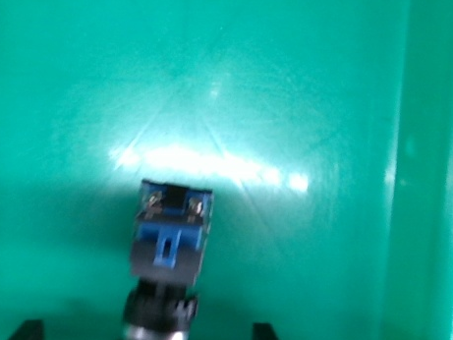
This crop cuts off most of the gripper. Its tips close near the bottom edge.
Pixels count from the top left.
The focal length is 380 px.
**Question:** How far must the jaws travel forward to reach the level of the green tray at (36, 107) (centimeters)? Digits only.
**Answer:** 3.8

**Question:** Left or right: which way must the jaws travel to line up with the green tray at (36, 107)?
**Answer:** left

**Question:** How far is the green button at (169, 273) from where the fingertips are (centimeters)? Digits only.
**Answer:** 3.1

